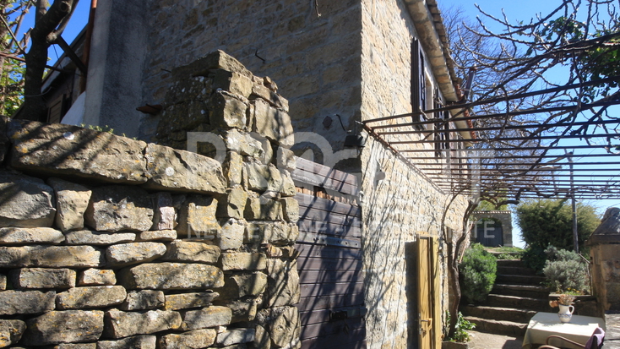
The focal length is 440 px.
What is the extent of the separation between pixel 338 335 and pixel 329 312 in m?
0.22

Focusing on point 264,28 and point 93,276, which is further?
point 264,28

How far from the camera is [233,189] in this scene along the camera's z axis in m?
2.44

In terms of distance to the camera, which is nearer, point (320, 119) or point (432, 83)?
point (320, 119)

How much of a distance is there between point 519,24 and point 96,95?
196 inches

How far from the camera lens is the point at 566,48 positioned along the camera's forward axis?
2.60 meters

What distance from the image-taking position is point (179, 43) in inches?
238

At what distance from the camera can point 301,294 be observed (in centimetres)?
318

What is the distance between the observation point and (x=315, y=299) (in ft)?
10.9

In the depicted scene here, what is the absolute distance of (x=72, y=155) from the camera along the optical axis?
1.81 metres

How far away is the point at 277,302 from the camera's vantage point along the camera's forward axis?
8.60 ft

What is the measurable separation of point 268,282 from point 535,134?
224cm

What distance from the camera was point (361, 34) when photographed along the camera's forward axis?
440cm

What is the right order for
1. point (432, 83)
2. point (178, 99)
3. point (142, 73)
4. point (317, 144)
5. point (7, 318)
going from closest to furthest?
point (7, 318)
point (178, 99)
point (317, 144)
point (142, 73)
point (432, 83)

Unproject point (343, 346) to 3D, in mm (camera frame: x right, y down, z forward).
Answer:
(275, 1391, 3506)

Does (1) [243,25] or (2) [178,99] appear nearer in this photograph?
(2) [178,99]

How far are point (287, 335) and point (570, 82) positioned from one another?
250 cm

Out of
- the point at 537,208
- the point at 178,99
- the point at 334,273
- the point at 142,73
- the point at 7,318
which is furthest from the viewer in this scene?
the point at 537,208

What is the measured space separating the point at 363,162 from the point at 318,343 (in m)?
1.73

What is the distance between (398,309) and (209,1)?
4.56m

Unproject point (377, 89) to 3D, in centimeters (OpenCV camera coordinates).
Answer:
(75, -92, 475)

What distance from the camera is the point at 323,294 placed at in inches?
135

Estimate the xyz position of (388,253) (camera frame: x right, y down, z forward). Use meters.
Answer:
(0.89, 0.89, 4.83)
